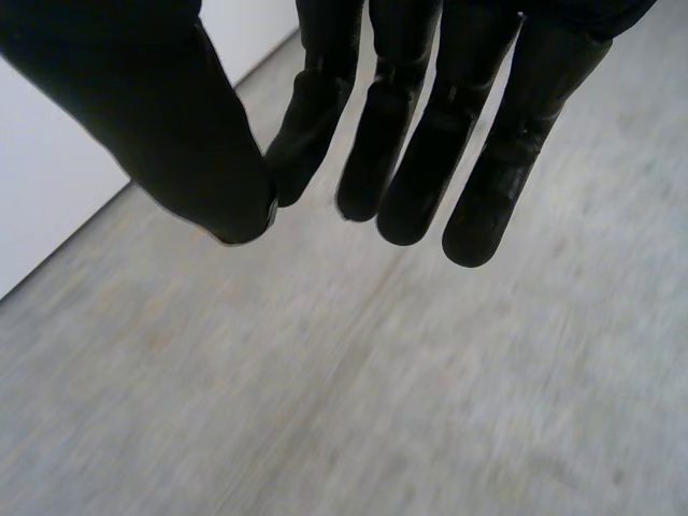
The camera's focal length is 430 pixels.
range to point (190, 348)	0.659 m
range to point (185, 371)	0.640 m
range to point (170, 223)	0.804 m
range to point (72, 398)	0.642 m
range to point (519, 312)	0.617 m
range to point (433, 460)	0.529 m
